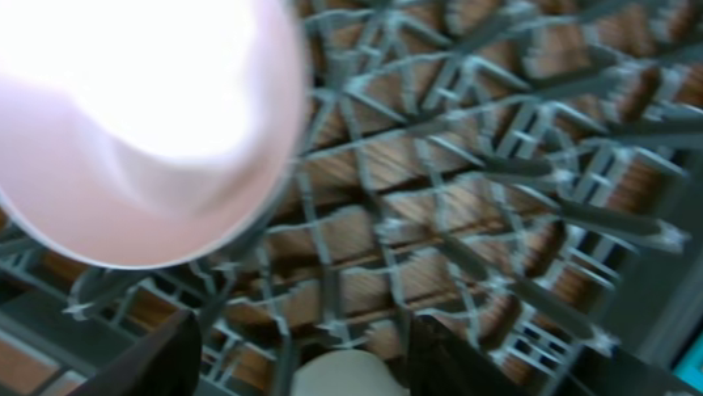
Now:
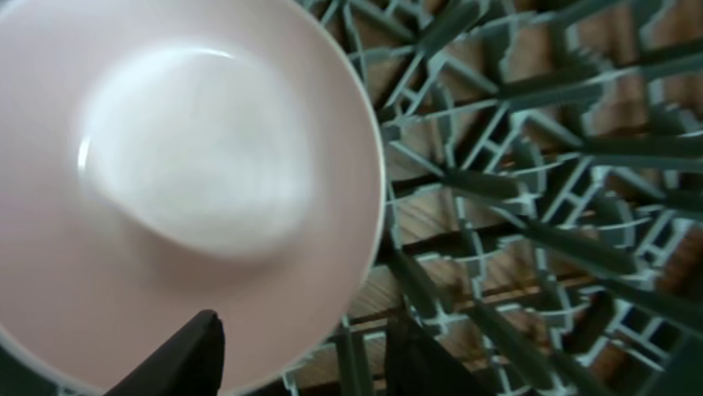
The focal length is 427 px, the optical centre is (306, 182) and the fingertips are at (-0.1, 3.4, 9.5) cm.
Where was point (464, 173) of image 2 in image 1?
[423, 118]
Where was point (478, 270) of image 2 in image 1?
[439, 203]
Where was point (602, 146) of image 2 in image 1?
[543, 85]
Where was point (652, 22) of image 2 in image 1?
out of view
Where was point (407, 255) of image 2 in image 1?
[378, 196]
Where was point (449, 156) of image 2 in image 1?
[412, 106]
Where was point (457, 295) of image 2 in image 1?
[427, 233]
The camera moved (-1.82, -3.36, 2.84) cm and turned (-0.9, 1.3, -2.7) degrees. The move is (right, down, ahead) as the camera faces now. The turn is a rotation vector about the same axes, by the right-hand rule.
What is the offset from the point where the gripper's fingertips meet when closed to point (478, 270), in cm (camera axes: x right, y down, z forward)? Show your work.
Match in image 1: (439, 203)
Lens distortion: small
With the camera's turn undone = (439, 203) rotated by (0.9, -1.3, 2.7) degrees = (427, 202)
Shift in y = 202 - 270 = -68 px
Pixels from centre = 202 - 182 = 20 px
Depth = (focal length · move down - pixels from centre · move ahead) / shift = (427 · (-3.36) - 20 · 2.84) / (-68) = (-1434.72 - 56.8) / (-68) = -1491.52 / (-68) = 21.9 cm
Right of the camera = (x - centre x) · depth / focal length = (478 - 306) · 21.9 / 427 = 8.8 cm
Down from the camera = (y - centre y) · depth / focal length = (270 - 182) · 21.9 / 427 = 4.5 cm
Offset = (right, down, depth) - fingertips = (8.8, 4.5, 21.9) - (-0.1, 3.4, 9.5) = (8.9, 1.1, 12.4) cm
Between the fingers? no
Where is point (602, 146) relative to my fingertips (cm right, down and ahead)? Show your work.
Match in image 1: (543, 85)
Lens distortion: small
With the camera's turn undone = (543, 85) rotated by (0.9, -1.3, 2.7) degrees = (536, 90)
Shift in x = 536 - 602 = -66 px
Pixels from centre = 536 - 306 = 230 px
Depth = (focal length · move right - pixels from centre · move ahead) / shift = (427 · (-1.82) - 230 · 2.84) / (-66) = (-777.14 - 653.2) / (-66) = -1430.34 / (-66) = 21.7 cm
Right of the camera ≈ 15.3 cm
Down from the camera ≈ -1.9 cm
Offset = (right, down, depth) - fingertips = (15.3, -1.9, 21.7) - (-0.1, 3.4, 9.5) = (15.4, -5.3, 12.2) cm
Between the fingers? no
